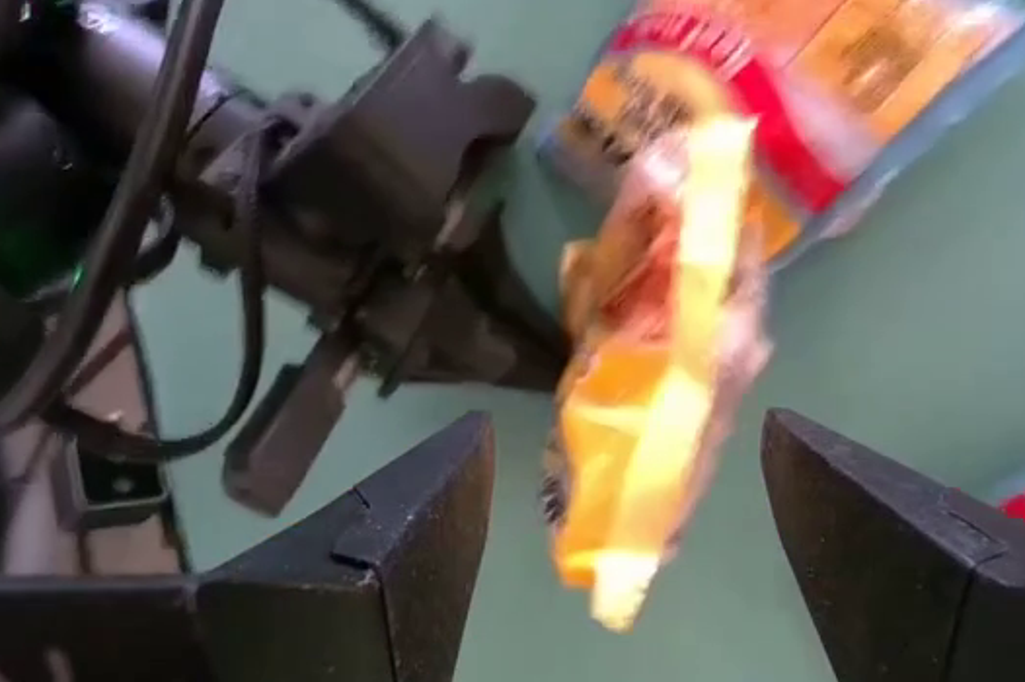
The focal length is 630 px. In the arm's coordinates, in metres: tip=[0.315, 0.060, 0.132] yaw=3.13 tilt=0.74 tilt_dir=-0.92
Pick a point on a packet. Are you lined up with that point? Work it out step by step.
Packet: pixel (700, 279)
Going straight down, the gripper lands at: (691, 451)
Error right in the picture ≈ 0.003 m
Error up in the picture ≈ 0.036 m
Picture right, in the arm's axes = (cos(yaw), sin(yaw)) = (cos(3.13), sin(3.13)) = (-1.000, 0.012)
Picture up, in the arm's axes = (-sin(yaw), cos(yaw)) = (-0.012, -1.000)
Move = error right * picture right + error up * picture up = 0.003 * (-1.000, 0.012) + 0.036 * (-0.012, -1.000) = (-0.003, -0.036) m
Goal = tip + move = (0.315, 0.060) + (-0.003, -0.036) = (0.312, 0.024) m
Distance to move = sqrt((-0.003)^2 + (-0.036)^2) = 0.036 m
Lined up (within 0.02 m)? 0.036 >= 0.02, so no
